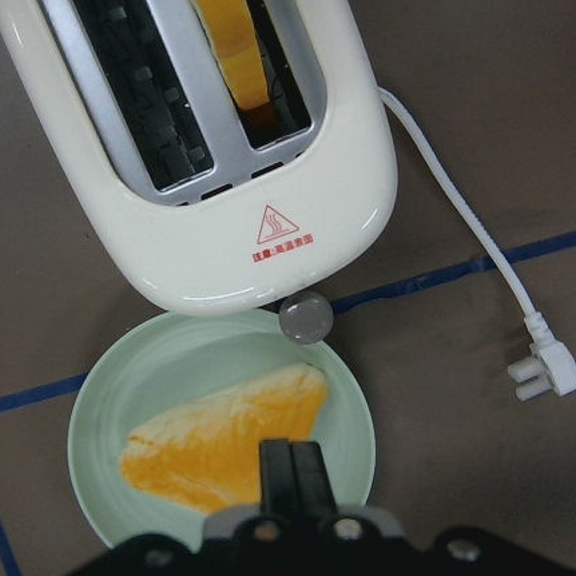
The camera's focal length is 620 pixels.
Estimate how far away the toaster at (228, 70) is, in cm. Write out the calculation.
Physical size: about 12.8 cm
Edges: (55, 151), (352, 14)
Size in pixels = sqrt((352 - 55)^2 + (151 - 14)^2) = 327 px
Distance from the camera = focal length * physical size / size in pixels = 620 * 12.8 / 327 = 24.3 cm
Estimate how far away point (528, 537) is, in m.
0.434
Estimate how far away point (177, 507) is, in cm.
42.1
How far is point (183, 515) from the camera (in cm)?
42.3
